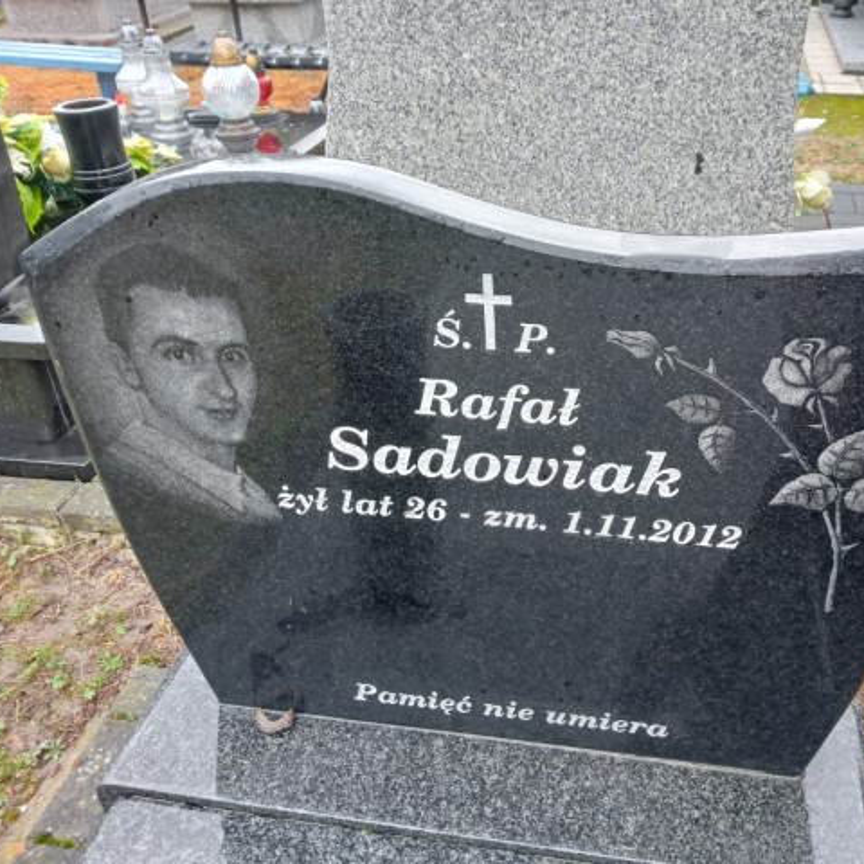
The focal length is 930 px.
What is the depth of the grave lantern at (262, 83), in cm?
332.1
